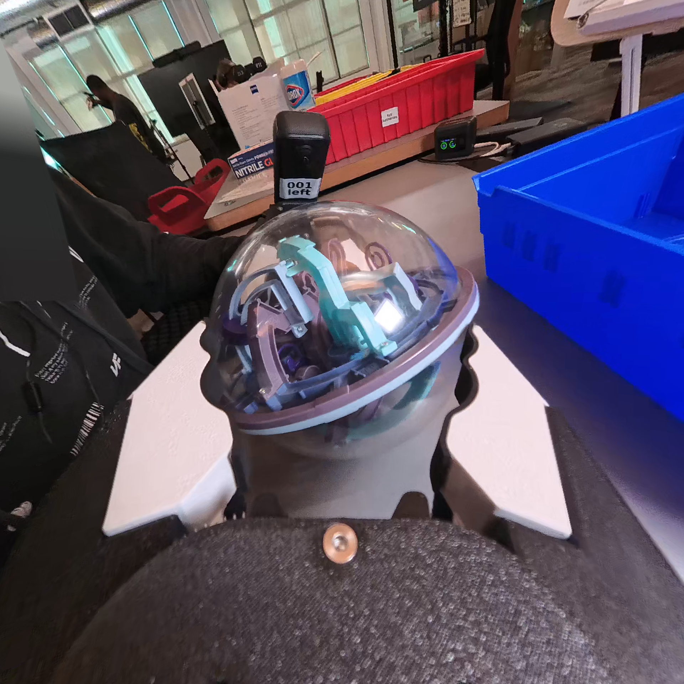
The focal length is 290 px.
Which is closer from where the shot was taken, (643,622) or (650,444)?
(643,622)

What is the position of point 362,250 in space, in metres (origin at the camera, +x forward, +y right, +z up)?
(0.140, 0.010, 0.045)

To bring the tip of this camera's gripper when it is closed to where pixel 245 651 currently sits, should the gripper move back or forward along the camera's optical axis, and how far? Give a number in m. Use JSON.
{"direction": "back", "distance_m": 0.114}

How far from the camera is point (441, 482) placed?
0.075m

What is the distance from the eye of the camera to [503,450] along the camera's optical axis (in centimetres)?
7.0

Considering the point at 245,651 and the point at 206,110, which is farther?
the point at 206,110

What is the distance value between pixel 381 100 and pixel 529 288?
645mm

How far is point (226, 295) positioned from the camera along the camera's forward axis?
0.146 meters

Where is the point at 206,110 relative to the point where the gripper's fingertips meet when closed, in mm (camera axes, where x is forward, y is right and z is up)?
(2137, -1085, 1835)

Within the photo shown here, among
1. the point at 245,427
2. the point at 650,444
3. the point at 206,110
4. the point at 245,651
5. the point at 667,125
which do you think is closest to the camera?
the point at 245,651

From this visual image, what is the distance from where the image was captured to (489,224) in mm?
259

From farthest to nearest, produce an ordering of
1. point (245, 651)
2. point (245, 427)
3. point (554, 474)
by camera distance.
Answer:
point (245, 427) > point (554, 474) > point (245, 651)

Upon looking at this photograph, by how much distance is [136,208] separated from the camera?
104.0cm

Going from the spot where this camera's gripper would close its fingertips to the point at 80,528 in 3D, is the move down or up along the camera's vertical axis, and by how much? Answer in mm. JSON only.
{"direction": "down", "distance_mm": 50}

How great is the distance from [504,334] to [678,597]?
22.5 centimetres

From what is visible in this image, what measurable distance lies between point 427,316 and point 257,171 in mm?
1036

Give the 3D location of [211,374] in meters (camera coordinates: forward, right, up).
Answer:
(0.096, -0.043, -0.011)

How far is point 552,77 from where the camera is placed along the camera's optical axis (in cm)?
397.1

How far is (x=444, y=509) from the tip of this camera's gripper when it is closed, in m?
0.129

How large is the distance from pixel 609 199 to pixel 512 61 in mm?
4341

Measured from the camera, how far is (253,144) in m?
1.044

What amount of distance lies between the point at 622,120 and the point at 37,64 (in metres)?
8.651

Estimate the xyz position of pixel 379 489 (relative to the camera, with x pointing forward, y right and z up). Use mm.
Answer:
(190, 25, -98)

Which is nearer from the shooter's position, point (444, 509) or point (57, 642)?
point (57, 642)

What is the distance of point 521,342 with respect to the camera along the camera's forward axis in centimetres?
23.9

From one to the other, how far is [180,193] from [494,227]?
1.018 m

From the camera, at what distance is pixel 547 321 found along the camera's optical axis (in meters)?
0.243
